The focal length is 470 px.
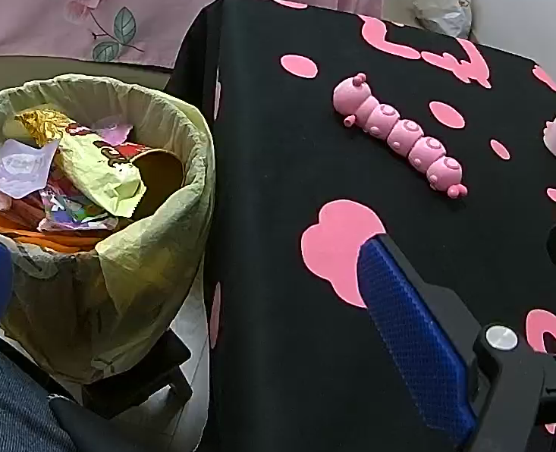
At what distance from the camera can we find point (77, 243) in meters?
0.314

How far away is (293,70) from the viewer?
0.444m

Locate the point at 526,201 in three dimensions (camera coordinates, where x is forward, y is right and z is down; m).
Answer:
(0.403, 0.240, -0.010)

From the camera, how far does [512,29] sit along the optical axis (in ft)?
4.924

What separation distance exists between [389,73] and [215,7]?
243mm

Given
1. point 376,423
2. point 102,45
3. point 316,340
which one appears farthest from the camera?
point 102,45

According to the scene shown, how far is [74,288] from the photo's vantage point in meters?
0.287

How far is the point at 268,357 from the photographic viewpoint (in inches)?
9.65

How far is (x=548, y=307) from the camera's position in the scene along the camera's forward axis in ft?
1.048

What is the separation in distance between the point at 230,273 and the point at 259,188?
68 mm

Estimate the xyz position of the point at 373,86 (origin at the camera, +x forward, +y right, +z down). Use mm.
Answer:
(465, 103, -140)

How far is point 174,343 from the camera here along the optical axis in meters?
0.505

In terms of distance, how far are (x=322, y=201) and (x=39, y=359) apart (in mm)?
237

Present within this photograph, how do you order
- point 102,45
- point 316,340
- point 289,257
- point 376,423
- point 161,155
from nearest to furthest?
1. point 376,423
2. point 316,340
3. point 289,257
4. point 161,155
5. point 102,45

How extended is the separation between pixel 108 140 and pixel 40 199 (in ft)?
0.338

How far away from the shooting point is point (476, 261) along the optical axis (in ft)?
1.089

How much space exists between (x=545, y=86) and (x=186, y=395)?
73.6cm

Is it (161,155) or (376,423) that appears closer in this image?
(376,423)

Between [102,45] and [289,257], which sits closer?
[289,257]

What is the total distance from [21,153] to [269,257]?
0.759 feet

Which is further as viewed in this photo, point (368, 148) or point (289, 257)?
point (368, 148)

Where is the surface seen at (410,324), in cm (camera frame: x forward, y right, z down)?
(9.5, 2.8, 2.2)

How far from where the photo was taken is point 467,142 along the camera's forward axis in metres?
0.442
